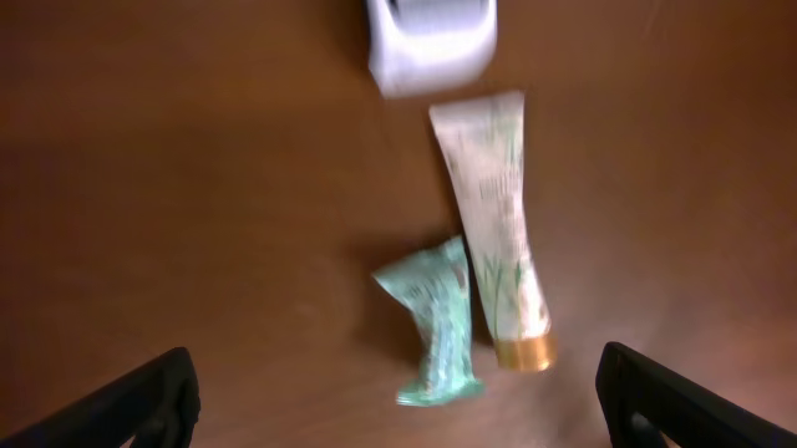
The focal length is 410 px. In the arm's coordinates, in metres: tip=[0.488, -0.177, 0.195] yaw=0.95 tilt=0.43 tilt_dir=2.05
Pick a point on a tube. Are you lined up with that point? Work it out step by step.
Tube: at (477, 125)
Spot straight below the gripper: (340, 248)
Offset right in the picture ≈ 0.099 m
Offset up in the picture ≈ 0.093 m
Picture right, in the arm's axes = (cos(yaw), sin(yaw)) = (cos(0.95), sin(0.95)) = (0.582, 0.813)
Picture up, in the arm's axes = (-sin(yaw), cos(yaw)) = (-0.813, 0.582)
Move = offset right × picture right + offset up × picture up = 0.099 × (0.582, 0.813) + 0.093 × (-0.813, 0.582) = (-0.018, 0.135) m
New position = tip + move = (0.488, -0.177) + (-0.018, 0.135) = (0.470, -0.042) m
Distance to move = √((-0.018)² + 0.135²) = 0.136 m
Lined up (within 0.02 m)? 0.136 ≥ 0.02, so no
